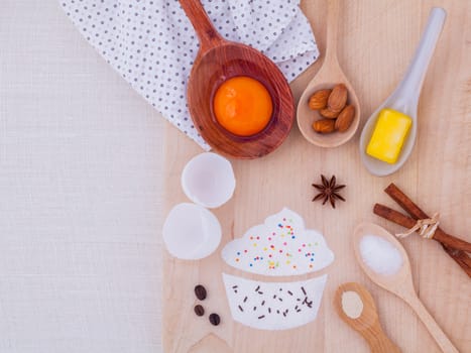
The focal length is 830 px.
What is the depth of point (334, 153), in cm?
62.0
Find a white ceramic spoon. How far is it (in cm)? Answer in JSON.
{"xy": [406, 96], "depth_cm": 60.7}
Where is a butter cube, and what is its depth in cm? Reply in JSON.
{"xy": [388, 135], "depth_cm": 59.8}
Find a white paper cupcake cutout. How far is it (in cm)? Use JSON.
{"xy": [276, 260], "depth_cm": 61.8}
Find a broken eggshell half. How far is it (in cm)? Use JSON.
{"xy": [191, 232], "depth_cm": 60.9}
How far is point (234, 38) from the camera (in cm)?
62.9
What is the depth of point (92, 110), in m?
0.69
